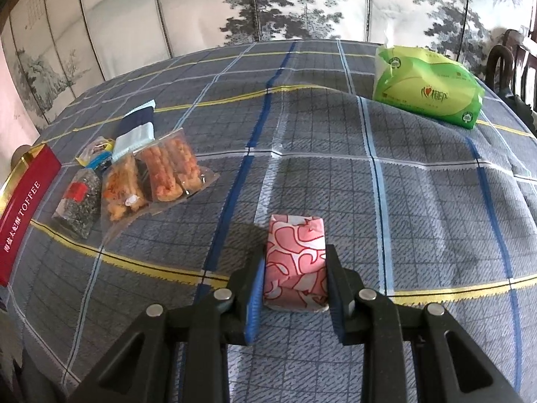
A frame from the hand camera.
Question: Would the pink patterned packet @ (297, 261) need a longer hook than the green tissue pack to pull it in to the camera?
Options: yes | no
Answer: no

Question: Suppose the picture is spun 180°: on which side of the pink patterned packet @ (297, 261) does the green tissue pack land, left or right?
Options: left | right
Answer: left

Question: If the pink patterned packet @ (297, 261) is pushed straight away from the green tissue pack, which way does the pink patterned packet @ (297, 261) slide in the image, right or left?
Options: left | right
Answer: left

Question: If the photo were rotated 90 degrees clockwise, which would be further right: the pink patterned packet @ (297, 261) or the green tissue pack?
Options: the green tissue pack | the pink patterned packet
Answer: the green tissue pack

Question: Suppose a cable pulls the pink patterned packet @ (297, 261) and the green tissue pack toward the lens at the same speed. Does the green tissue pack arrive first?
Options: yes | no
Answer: no

